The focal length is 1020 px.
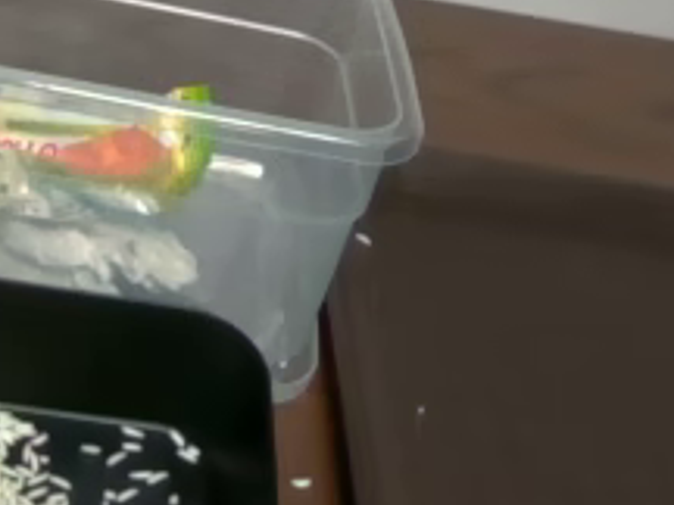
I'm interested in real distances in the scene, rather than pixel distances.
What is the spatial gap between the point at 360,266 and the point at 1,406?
156 mm

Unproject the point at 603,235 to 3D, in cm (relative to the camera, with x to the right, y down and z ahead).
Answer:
(11.8, -0.9, 46.9)

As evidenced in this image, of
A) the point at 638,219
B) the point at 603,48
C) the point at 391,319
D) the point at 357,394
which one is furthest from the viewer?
the point at 603,48

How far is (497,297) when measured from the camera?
414mm

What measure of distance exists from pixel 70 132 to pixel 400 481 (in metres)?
0.15

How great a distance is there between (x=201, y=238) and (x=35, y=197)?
0.169 feet

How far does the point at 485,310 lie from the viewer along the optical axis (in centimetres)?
40.5

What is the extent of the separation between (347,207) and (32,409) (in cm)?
11.1

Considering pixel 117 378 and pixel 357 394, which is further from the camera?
pixel 357 394

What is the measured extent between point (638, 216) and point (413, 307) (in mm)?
147

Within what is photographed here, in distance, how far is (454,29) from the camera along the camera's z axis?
2.011ft

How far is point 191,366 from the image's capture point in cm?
29.8

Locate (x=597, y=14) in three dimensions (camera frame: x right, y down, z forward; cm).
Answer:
(16.8, -15.6, 66.6)

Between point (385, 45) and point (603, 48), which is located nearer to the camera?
point (385, 45)

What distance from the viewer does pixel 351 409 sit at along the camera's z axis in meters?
0.34

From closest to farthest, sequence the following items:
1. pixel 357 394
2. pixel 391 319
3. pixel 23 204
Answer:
1. pixel 23 204
2. pixel 357 394
3. pixel 391 319

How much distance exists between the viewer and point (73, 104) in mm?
261

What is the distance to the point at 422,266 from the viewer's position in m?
0.41

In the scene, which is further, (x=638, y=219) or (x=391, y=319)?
(x=638, y=219)

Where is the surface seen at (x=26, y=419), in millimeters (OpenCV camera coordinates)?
(-92, 49, 299)

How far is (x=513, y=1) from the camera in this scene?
2.133 ft

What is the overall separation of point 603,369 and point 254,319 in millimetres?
145

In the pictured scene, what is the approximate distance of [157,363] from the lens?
298mm
